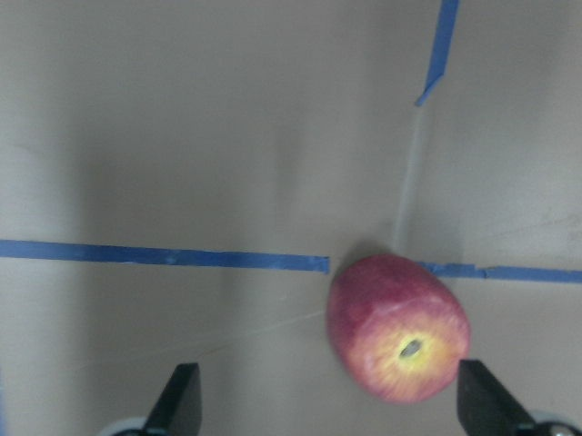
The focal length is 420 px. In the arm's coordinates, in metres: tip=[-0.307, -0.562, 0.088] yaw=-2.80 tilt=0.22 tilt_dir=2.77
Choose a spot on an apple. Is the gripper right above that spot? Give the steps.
Apple: at (398, 329)
Where the gripper would land: (287, 274)
Error right in the image ≈ 0.044 m
Error up in the image ≈ -0.007 m
Image right, in the arm's axes = (cos(yaw), sin(yaw)) = (cos(-2.80), sin(-2.80)) = (-0.942, -0.335)
Image up, in the arm's axes = (-sin(yaw), cos(yaw)) = (0.335, -0.942)
Move = error right × image right + error up × image up = 0.044 × (-0.942, -0.335) + (-0.007) × (0.335, -0.942) = (-0.044, -0.008) m
New position = tip + move = (-0.307, -0.562) + (-0.044, -0.008) = (-0.351, -0.570) m
Length of the move = √((-0.044)² + (-0.008)²) = 0.045 m
Lined up (within 0.02 m)? 0.045 ≥ 0.02, so no
